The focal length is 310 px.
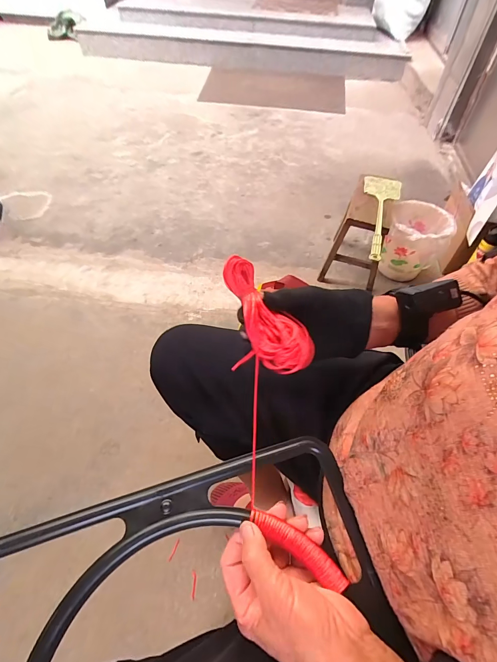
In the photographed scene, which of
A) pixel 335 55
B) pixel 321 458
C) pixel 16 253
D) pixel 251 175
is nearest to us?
pixel 321 458

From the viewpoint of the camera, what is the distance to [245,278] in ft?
1.127

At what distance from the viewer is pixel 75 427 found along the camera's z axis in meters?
0.872

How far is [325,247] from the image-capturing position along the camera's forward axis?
1377mm

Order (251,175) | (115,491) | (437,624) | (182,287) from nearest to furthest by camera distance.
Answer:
(437,624) < (115,491) < (182,287) < (251,175)

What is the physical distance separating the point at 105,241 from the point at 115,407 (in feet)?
2.757

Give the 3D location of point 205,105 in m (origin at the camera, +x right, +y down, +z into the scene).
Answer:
(-0.258, -1.396, 2.083)

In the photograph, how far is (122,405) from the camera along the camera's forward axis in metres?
0.883

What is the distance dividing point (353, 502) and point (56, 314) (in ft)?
3.729

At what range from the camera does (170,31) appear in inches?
80.10

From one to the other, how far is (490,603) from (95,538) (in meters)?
0.828

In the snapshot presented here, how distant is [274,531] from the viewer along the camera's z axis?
0.870ft

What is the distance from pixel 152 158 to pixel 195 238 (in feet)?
2.559

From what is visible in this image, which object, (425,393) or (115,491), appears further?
(115,491)

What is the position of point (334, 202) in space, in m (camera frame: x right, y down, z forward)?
(0.414, -0.606, 1.530)

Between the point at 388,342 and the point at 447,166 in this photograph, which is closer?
the point at 388,342

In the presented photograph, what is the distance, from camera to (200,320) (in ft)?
3.715

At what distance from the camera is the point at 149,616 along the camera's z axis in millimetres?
631

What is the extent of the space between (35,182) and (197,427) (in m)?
1.684

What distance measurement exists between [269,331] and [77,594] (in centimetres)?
27.9

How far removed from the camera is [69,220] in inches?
57.17

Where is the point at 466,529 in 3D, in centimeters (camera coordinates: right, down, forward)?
(12.9, 11.8, 17.3)

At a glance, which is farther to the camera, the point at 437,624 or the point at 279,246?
the point at 279,246
